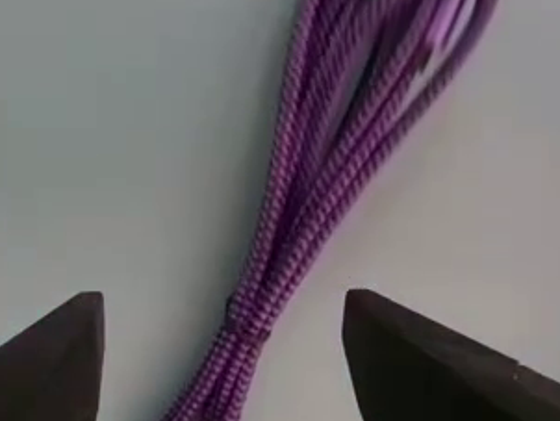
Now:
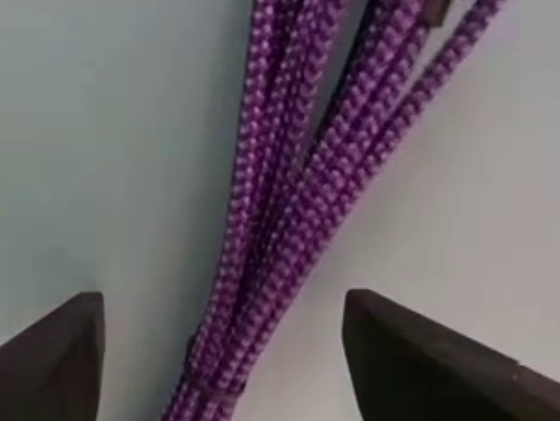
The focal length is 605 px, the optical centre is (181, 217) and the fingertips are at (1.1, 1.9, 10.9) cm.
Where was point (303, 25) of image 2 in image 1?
[324, 67]
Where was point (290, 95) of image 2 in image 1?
[312, 116]
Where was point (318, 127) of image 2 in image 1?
[332, 139]
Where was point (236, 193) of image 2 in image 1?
[270, 188]
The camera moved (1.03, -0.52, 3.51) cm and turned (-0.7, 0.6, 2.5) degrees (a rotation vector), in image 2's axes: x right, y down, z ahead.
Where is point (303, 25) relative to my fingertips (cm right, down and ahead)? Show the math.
Same point in image 1: (324, 67)
Lens distortion: small
With the camera's turn undone = (324, 67) rotated by (0.7, -0.6, -2.5) degrees = (311, 54)
Shift in y = 54 − 25 = 29 px
Pixels from centre = 54 − 217 = -163 px
Depth = (focal length × move down − pixels from centre × move ahead) ÷ shift = (605 × (-0.52) − (-163) × 3.51) ÷ 29 = (-314.6 − (-572.13)) ÷ 29 = 257.53 ÷ 29 = 8.9 cm
Right of the camera = (x − centre x) × depth ÷ focal length = (303 − 181) × 8.9 ÷ 605 = 1.8 cm
Down from the camera = (y − centre y) × depth ÷ focal length = (25 − 217) × 8.9 ÷ 605 = -2.8 cm
From the fingertips = (right, down, depth) − fingertips = (1.8, -2.8, 8.9) − (1.1, 1.9, 10.9) = (0.7, -4.7, -2.0) cm
Between the fingers? no
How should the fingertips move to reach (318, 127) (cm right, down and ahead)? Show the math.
Same point in image 1: (332, 139)
Lens distortion: small
With the camera's turn undone = (332, 139) rotated by (0.7, -0.6, -2.5) degrees = (322, 125)
Shift in x = 322 − 318 = 4 px, too small to triangulate
Depth by eye ≈ 10.1 cm
Right of the camera = (x − centre x) × depth ÷ focal length = (318 − 181) × 10.1 ÷ 605 = 2.3 cm
Down from the camera = (y − centre y) × depth ÷ focal length = (127 − 217) × 10.1 ÷ 605 = -1.5 cm
From the fingertips = (right, down, depth) − fingertips = (2.3, -1.5, 10.1) − (1.1, 1.9, 10.9) = (1.2, -3.4, -0.8) cm
Between the fingers? no
